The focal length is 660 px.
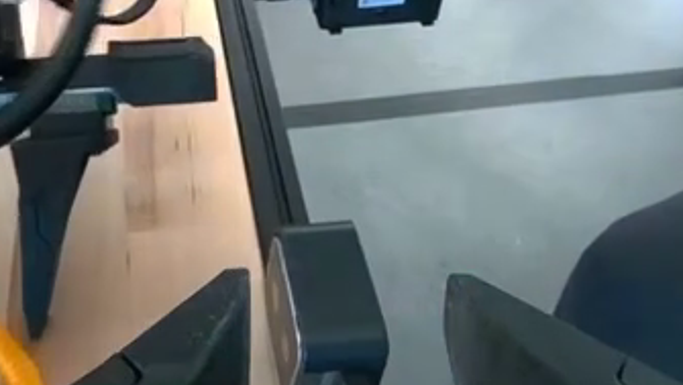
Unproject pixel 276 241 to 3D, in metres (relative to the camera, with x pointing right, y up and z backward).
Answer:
(-0.019, -0.014, -0.193)

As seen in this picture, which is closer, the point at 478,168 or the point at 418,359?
the point at 418,359

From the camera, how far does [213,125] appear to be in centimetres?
29.4

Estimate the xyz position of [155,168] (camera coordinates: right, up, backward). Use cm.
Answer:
(-7.9, 1.0, -27.5)

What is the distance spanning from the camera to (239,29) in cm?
34.0

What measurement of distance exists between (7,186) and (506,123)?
4.455 feet

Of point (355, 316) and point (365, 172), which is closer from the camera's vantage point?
point (355, 316)

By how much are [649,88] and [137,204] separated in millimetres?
1606

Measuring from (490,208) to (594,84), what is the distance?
0.500 metres

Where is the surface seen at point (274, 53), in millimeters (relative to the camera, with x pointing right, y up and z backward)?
(-165, 333, -1584)

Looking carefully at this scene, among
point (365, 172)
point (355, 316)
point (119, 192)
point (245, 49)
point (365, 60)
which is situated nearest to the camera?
point (355, 316)

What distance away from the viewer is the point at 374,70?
1588 mm

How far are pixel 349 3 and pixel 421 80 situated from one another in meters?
0.993

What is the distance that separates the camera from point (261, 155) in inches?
11.18

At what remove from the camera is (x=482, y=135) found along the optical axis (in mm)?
1479

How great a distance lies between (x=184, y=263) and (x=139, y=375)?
0.591ft

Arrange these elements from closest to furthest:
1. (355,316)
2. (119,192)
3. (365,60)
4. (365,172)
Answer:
1. (355,316)
2. (119,192)
3. (365,172)
4. (365,60)

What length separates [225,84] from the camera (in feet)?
1.024

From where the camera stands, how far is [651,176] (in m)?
1.444

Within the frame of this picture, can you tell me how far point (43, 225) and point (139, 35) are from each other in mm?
155

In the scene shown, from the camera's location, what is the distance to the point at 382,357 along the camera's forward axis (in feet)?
0.581

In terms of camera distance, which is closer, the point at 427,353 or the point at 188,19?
the point at 188,19

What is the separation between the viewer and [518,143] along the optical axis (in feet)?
4.838
